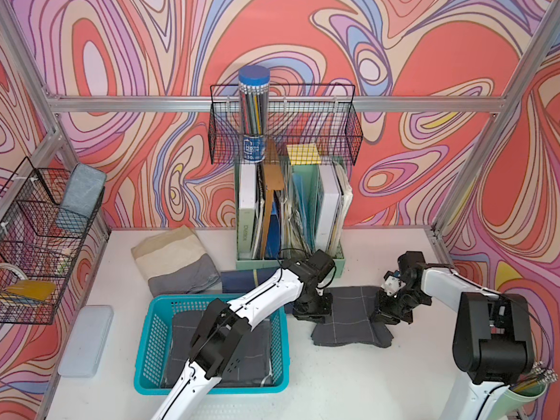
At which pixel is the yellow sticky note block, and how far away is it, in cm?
(309, 154), 94.0 cm
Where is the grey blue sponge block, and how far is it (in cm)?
(84, 189), 82.4 cm
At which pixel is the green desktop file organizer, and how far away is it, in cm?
(288, 208), 95.6 cm
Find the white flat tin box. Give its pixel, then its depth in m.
(82, 355), 0.913 m
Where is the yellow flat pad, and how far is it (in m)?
(37, 290), 0.686 m
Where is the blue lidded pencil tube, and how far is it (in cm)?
(253, 110), 76.6 cm
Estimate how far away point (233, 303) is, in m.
0.652
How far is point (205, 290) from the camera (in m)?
1.062
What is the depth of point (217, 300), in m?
0.650
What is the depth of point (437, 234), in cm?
127.1
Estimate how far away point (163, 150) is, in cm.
104.2
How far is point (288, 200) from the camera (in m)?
0.940
